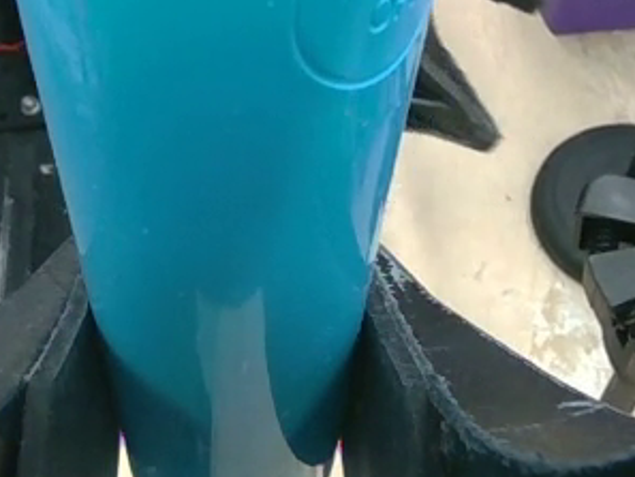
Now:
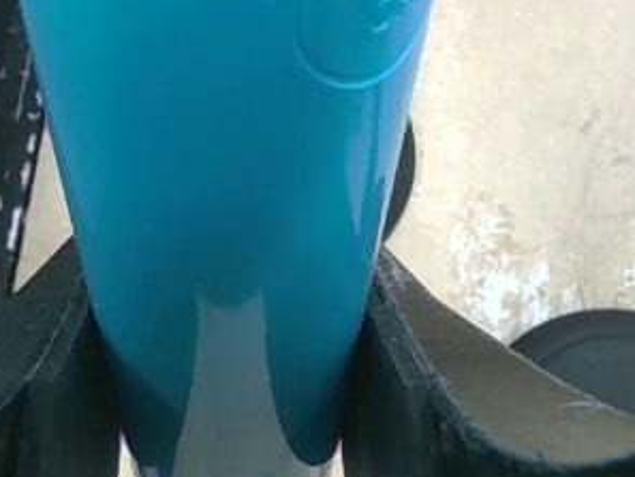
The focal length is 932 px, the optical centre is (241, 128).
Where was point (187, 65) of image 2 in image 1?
moved
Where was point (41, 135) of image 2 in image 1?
hidden
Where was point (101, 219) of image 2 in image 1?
on the gripper
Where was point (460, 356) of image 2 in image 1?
on the gripper
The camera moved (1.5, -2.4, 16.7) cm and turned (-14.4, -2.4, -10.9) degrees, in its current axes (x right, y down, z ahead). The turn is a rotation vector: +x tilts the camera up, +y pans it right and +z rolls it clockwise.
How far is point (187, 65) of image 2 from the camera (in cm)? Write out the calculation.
In image 1: it moved, so can't triangulate
Depth by eye ~ 6.8 cm
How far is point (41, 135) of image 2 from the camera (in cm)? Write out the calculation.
In image 1: hidden, so can't triangulate
Depth by eye ~ 39.9 cm
